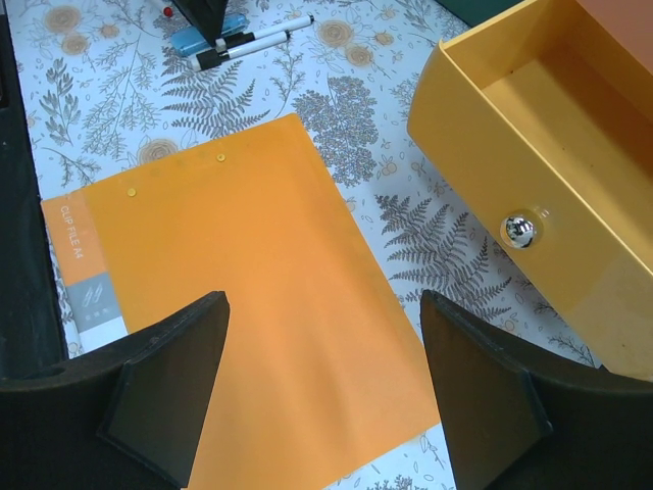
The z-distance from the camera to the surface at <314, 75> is 428 mm.
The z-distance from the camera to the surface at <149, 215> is 356 mm.
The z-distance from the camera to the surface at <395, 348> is 337 mm.
